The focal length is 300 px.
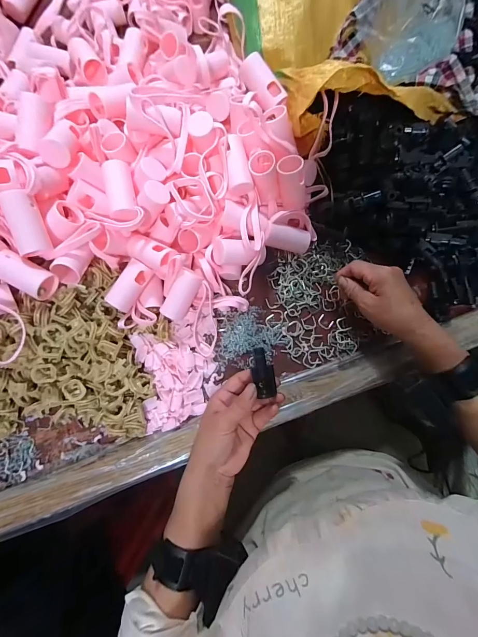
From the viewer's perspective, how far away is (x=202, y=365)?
0.392 meters

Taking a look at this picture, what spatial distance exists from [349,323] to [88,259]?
339mm

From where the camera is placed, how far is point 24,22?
18.91 inches

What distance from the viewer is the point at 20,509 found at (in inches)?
13.69

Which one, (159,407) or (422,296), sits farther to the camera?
(422,296)

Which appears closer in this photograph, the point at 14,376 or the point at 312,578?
the point at 312,578

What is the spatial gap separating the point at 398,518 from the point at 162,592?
0.233 meters

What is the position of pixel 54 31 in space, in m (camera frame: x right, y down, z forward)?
(-0.279, -0.433, 0.459)

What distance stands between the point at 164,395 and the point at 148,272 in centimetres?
15.4

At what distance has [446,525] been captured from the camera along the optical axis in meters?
0.228

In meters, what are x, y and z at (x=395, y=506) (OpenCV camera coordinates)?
(0.129, 0.155, 0.250)

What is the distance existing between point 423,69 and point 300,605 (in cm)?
59.8

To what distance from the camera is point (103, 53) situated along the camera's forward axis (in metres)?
0.427

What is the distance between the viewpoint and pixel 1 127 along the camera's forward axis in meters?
0.341

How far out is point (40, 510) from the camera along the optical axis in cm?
34.9

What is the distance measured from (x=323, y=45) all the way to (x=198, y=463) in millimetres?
534

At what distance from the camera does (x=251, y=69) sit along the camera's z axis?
0.363 meters

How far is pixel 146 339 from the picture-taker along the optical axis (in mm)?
389

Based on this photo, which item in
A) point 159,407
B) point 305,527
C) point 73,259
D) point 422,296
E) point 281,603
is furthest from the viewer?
point 422,296

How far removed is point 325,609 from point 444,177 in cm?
48.6

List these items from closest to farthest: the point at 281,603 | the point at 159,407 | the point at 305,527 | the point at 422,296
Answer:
1. the point at 281,603
2. the point at 305,527
3. the point at 159,407
4. the point at 422,296

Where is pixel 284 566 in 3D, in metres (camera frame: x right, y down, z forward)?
(0.036, 0.197, 0.242)

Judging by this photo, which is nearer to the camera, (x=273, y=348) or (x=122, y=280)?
(x=122, y=280)
